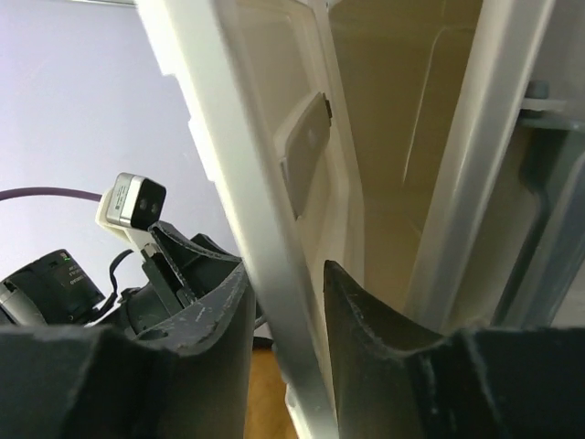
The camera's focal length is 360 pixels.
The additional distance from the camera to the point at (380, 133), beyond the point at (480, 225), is 25.5 centimeters.
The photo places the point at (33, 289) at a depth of 26.0 centimeters.
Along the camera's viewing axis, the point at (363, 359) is 7.1 centimeters out.
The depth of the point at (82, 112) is 48.3 centimeters.
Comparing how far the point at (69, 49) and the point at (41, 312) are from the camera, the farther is the point at (69, 49).
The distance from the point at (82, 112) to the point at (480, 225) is 53.4 centimeters.
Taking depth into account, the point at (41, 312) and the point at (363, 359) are 27.7 centimeters apart.
